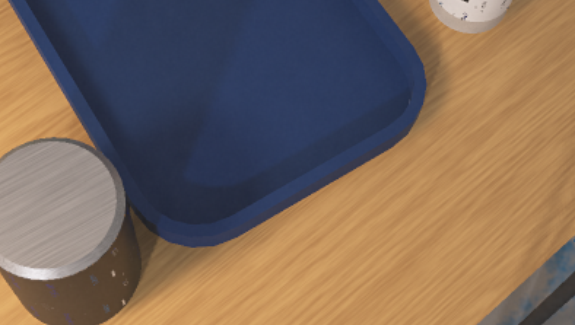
**How distant is the tray at (194, 16) from the can at (60, 232)? Measure in mm. Roughly is fine. Format: JSON**
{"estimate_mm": 220}

**From the camera's point of view, which is nearer: pixel (282, 152) or the can at (60, 232)? Format: JSON**
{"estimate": "can at (60, 232)"}

**Depth of pixel (10, 31) from the viewer? Measure in mm. Roughly is fine. Format: JSON**
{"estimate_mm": 658}

**From this vantage point, how far off is the tray at (194, 16)? Measure in mm. Roughly is fine. Format: JSON**
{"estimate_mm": 665}

**the depth at pixel (53, 120)? Measure in mm. Roughly is fine. Format: JSON**
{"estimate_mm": 635}

**the depth at pixel (12, 314)? Measure in mm. Roughly is fine. Format: JSON**
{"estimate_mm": 588}

**From the camera, how far is pixel (456, 15)? Measure in mm. Roughly is fine. Format: JSON**
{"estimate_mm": 659}

**Is pixel (505, 303) less than 890 millimetres away from where the picture was taken? Format: JSON**
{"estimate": true}

